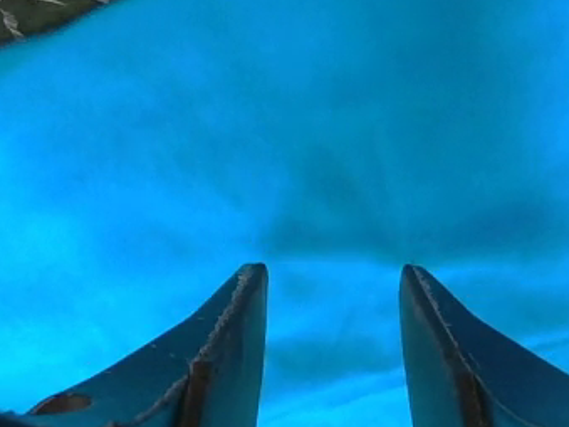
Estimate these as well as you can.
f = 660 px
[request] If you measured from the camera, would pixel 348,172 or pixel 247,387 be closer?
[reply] Pixel 247,387
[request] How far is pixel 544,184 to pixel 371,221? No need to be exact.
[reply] 4 centimeters
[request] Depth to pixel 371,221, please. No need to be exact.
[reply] 15 centimeters
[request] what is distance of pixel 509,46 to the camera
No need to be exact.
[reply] 13 centimeters
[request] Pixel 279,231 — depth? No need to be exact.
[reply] 15 centimeters
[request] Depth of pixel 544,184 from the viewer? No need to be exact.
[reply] 14 centimeters
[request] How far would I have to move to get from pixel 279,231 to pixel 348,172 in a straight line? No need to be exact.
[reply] 2 centimeters
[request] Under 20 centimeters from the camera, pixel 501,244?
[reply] Yes
